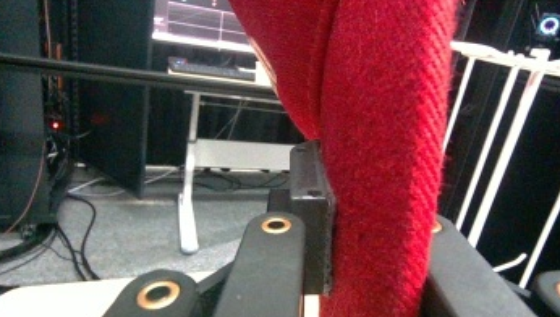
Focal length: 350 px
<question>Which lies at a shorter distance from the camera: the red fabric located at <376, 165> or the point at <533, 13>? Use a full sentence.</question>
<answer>For the red fabric located at <376, 165> versus the point at <533, 13>, closer to the camera is the red fabric located at <376, 165>.</answer>
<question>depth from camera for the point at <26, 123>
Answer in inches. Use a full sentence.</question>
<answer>The distance between the lens and the point at <26, 123> is 49 inches.</answer>
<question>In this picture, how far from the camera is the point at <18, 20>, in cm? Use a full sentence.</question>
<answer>Relative to the camera, the point at <18, 20> sits at a depth of 117 centimetres.</answer>
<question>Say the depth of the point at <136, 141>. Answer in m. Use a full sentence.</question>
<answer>The estimated depth of the point at <136, 141> from the camera is 1.54 metres.</answer>
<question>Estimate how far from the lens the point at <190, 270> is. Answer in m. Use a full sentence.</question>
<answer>The z-distance from the camera to the point at <190, 270> is 1.39 metres.</answer>
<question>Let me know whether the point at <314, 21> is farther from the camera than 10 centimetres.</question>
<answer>no</answer>
